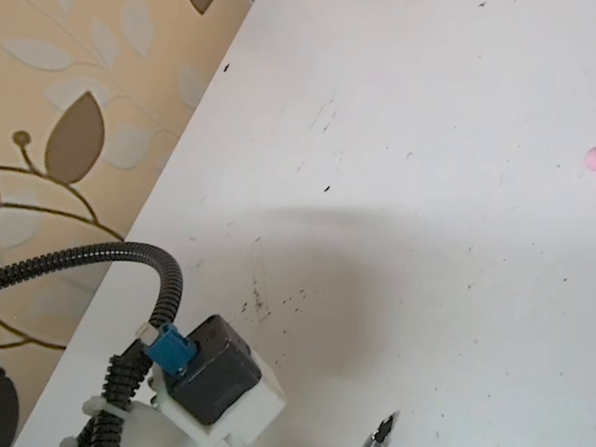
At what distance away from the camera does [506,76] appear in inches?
14.42

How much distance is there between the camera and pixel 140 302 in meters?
0.64

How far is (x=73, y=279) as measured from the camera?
79.9 cm

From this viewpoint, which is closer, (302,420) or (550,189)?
(550,189)

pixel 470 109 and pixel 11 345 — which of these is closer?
pixel 470 109

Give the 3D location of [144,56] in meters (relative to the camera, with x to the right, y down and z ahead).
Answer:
(-0.196, -0.217, 0.841)

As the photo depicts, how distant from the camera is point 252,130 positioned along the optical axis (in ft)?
2.08

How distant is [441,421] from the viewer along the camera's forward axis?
0.951 ft

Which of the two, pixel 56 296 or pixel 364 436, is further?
pixel 56 296

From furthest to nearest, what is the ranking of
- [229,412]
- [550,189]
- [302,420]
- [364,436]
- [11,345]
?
[11,345], [302,420], [364,436], [550,189], [229,412]

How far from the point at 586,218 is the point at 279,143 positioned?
35.2 centimetres

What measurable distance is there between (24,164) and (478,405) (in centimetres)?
65.0

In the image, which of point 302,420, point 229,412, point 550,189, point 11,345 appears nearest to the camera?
point 229,412

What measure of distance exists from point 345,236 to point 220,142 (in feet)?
0.99

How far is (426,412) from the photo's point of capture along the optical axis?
301 mm

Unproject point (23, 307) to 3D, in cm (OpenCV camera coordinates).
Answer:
(-30.3, 8.8, 77.3)

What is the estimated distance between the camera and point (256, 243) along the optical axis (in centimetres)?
51.5

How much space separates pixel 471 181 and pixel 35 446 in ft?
1.71

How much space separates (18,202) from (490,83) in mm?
596

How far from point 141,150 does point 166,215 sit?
17.9 centimetres

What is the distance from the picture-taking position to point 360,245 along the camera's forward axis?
407 millimetres

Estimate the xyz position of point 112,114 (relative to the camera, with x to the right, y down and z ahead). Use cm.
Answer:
(-22.8, -13.8, 82.1)

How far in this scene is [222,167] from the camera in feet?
2.12
